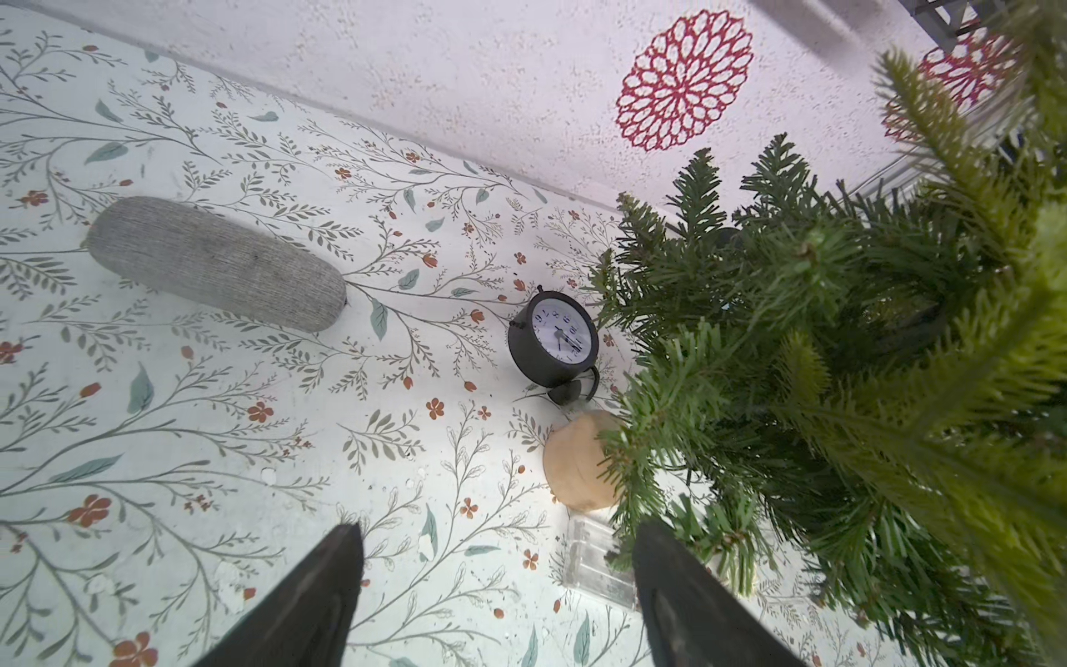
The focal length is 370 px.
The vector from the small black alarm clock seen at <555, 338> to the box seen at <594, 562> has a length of 184 millimetres.
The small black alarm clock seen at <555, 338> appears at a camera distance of 357 millimetres.
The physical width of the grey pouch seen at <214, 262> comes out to 61 millimetres.
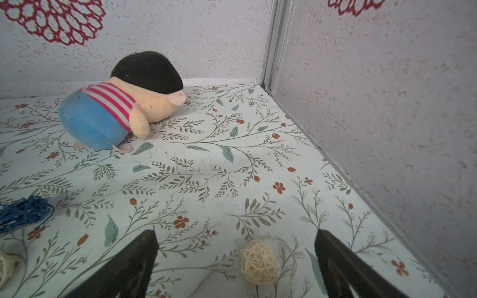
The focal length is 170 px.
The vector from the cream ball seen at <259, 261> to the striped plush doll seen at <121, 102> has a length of 247 millimetres.
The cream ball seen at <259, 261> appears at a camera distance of 137 millimetres.
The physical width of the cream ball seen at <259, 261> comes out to 30 millimetres.
